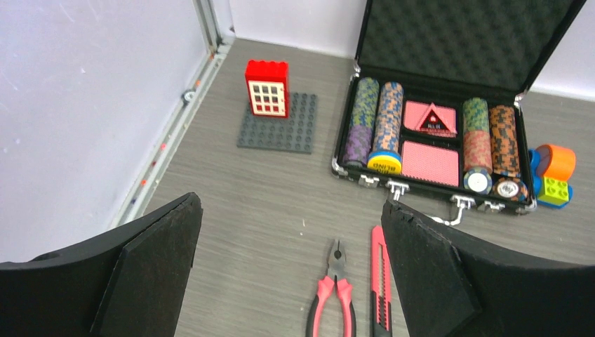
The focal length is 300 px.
How far do the arm's fingertips sit from the red-handled pliers at (x=333, y=279), in centimetres?
28.8 cm
